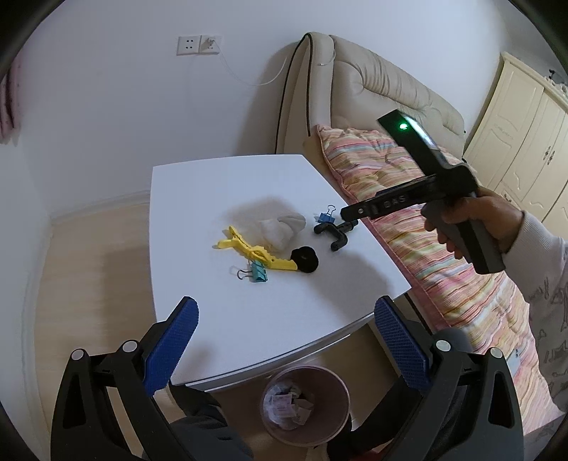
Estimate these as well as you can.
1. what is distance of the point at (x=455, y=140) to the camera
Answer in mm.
1167 millimeters from the camera.
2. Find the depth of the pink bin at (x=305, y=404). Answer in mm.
Looks like 483 millimeters.
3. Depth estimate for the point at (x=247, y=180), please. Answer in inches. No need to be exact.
Around 15 inches.
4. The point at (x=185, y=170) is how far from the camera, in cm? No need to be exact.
37 centimeters or so.
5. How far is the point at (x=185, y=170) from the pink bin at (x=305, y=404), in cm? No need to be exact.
About 65 centimeters apart.
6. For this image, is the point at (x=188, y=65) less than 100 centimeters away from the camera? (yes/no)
yes
